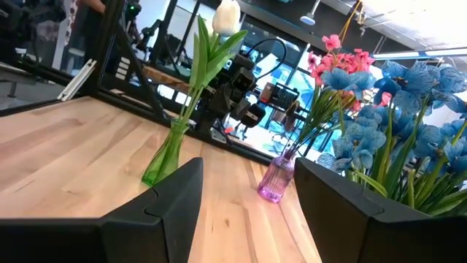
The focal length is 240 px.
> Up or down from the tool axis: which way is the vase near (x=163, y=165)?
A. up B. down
B.
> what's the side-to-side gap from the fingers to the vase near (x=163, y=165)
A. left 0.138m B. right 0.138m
A.
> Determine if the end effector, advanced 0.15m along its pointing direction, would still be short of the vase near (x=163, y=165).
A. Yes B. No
A.
